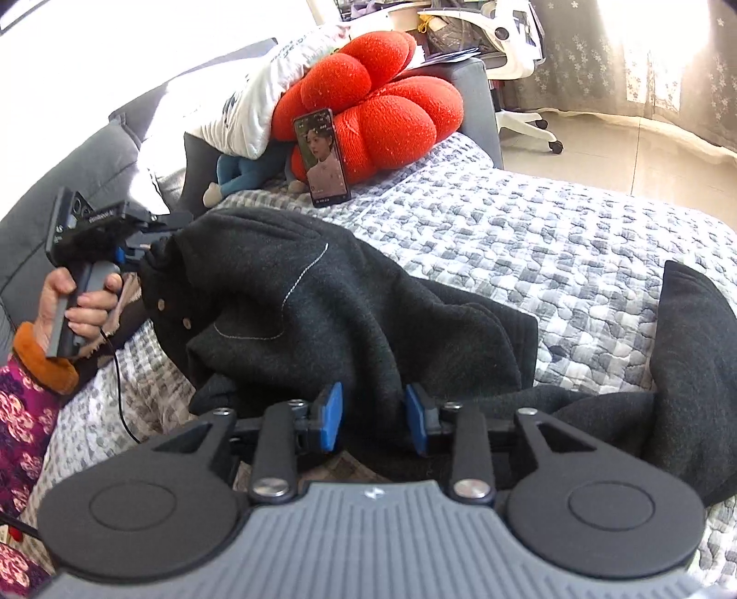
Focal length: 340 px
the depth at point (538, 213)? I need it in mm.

Roughly 367 millimetres.

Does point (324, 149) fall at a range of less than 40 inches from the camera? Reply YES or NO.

YES

